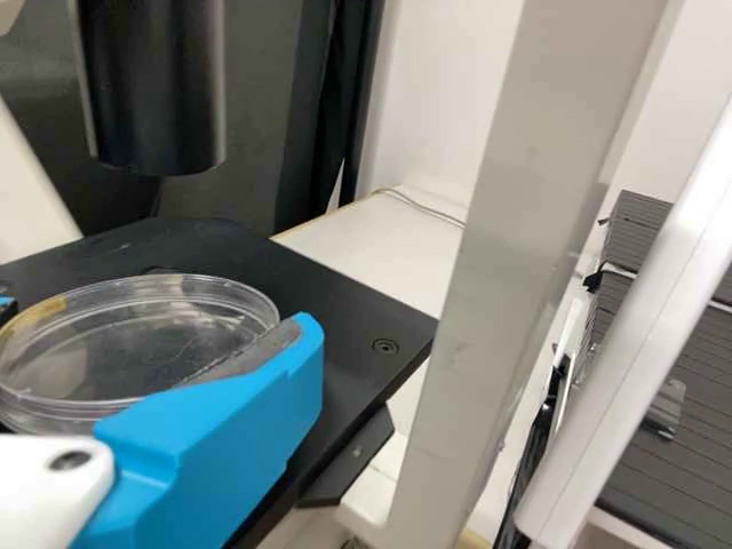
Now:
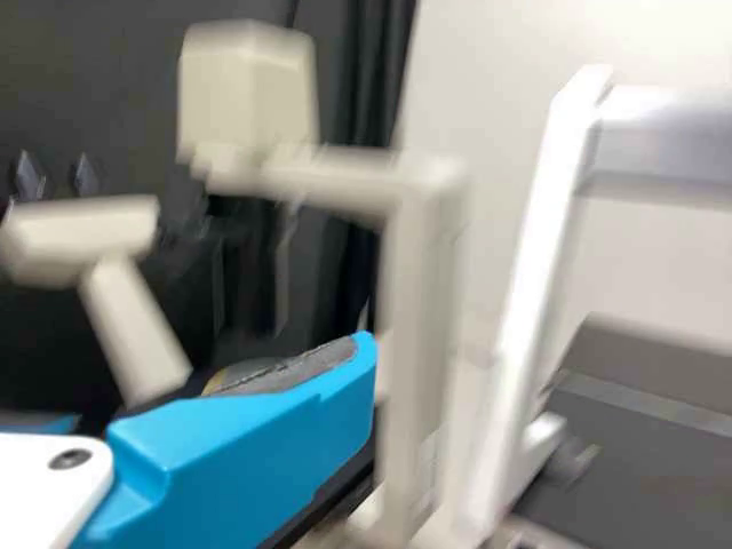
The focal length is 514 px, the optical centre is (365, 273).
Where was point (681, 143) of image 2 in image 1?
out of view
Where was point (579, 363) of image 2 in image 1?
[632, 240]
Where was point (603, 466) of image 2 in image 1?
[701, 392]
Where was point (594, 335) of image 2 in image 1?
[640, 206]
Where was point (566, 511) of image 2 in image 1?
[673, 468]
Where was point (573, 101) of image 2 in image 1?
out of view
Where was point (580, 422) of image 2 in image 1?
hidden
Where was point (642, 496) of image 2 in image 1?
out of view
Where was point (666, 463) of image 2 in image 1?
out of view
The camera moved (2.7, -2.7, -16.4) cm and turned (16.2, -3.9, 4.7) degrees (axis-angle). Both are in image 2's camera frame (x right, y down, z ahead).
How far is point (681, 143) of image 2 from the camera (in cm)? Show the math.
Match in image 1: out of view, so can't triangulate
Depth by eye ≈ 28.5 cm
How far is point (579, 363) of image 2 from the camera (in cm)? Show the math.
Match in image 1: (632, 240)
Lens distortion: small
With the camera's turn undone = (632, 240) rotated by (-16.2, 3.9, -4.7) degrees = (685, 364)
Parallax in x = 685 - 579 = 106 px
Pixels from centre = 685 - 365 = 320 px
Depth = (focal length * move right - pixels from centre * move ahead) / parallax = (514 * 2.7 - 320 * (-16.4)) / 106 = (1387.8 - (-5248)) / 106 = 6635.8 / 106 = 62.6 cm
